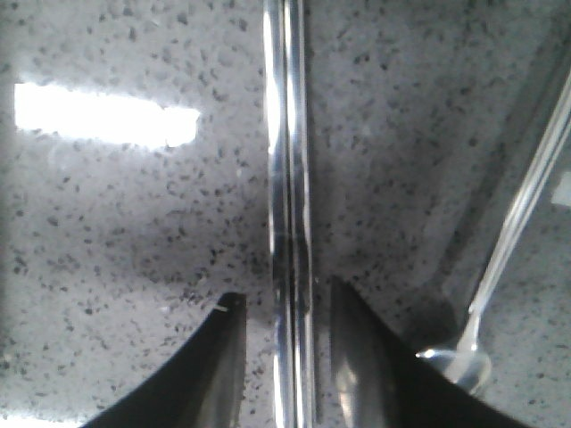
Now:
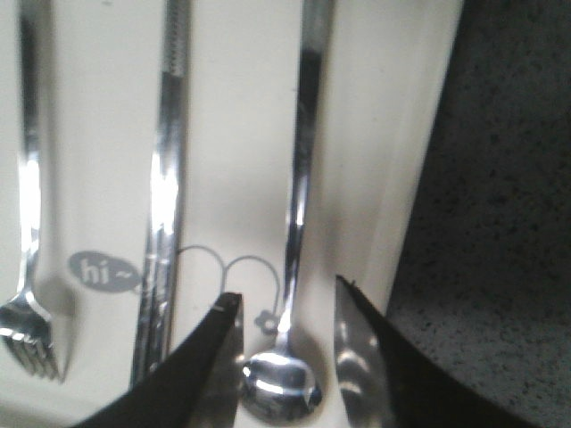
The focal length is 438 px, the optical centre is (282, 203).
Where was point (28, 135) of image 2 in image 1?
out of view
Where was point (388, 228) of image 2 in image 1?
out of view
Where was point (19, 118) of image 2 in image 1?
out of view
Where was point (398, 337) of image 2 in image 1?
on the gripper
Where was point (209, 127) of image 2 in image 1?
out of view
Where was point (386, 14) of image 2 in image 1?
out of view
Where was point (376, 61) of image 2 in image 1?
out of view
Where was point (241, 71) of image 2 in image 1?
out of view
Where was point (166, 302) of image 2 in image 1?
out of view
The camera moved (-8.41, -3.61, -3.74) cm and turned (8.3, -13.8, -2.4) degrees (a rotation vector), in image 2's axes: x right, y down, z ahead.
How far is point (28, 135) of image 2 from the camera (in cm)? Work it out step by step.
In image 1: out of view, so can't triangulate
Depth ≈ 16.9 cm
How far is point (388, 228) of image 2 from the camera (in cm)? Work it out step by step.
In image 1: out of view, so can't triangulate
Depth ≈ 15.3 cm
